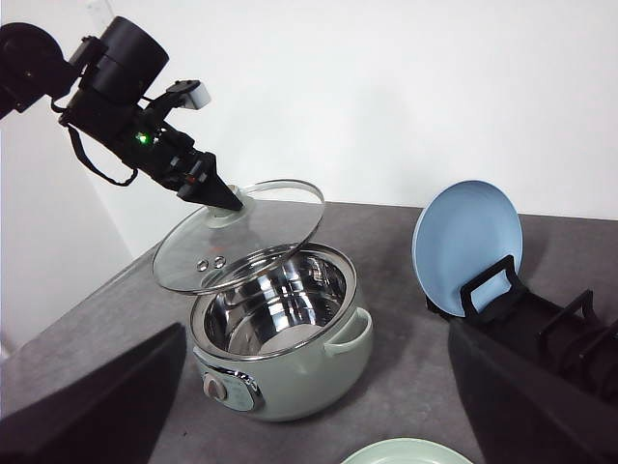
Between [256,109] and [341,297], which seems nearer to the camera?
[341,297]

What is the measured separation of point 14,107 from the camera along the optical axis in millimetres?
414

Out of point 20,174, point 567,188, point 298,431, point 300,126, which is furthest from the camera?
point 20,174

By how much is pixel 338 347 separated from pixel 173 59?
2.932 feet

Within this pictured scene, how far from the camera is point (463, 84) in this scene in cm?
78.9

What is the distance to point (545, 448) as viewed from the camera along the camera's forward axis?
0.268 feet

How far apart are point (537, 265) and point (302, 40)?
24.43 inches

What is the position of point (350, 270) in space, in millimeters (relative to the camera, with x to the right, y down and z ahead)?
(45, 55, 603)

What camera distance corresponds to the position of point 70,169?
1.522 meters

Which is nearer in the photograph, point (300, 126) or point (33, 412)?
point (33, 412)

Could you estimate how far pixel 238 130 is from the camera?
1117 mm

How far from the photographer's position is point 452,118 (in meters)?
0.831

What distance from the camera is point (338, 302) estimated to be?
64.3 centimetres

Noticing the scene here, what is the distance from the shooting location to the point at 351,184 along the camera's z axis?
1034 millimetres

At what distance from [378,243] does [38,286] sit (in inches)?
48.21

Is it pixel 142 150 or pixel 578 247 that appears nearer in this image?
pixel 142 150

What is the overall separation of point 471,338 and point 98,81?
45.5 centimetres

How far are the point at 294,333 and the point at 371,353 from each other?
0.135m

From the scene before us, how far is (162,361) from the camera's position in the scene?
0.107 metres

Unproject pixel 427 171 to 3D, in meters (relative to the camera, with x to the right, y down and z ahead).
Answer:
(0.230, -0.124, 0.917)

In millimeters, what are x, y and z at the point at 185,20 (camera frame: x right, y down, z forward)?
(-303, -483, 1012)

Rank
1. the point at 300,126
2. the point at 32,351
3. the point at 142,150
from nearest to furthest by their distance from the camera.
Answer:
1. the point at 142,150
2. the point at 32,351
3. the point at 300,126

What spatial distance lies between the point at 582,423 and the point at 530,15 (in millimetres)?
767
